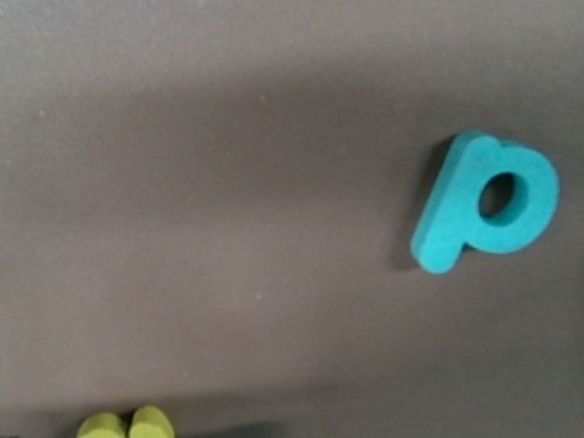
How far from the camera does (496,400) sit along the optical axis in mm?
171

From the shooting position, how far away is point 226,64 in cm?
14.3

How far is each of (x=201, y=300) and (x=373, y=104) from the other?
0.059 metres

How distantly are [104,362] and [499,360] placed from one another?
3.76 inches

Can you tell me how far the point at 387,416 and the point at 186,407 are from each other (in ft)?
0.163

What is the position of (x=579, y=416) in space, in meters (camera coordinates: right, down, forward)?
(0.071, 0.049, 0.174)

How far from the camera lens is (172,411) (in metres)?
0.162

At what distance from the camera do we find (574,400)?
173 millimetres

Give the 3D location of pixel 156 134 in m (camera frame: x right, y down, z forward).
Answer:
(-0.030, -0.019, 0.145)

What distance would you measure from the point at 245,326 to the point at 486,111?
7.2 centimetres

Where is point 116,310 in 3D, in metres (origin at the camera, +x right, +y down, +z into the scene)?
(-0.041, 0.022, 0.154)

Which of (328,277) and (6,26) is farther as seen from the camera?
(328,277)

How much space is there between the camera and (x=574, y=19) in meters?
0.149

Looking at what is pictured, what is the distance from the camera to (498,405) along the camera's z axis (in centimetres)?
17.1

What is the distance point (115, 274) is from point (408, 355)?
7.3 centimetres

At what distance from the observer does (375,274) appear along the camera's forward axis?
159mm

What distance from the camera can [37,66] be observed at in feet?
0.452

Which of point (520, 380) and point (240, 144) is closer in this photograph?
point (240, 144)

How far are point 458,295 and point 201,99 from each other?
0.246ft

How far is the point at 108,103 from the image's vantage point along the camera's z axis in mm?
142
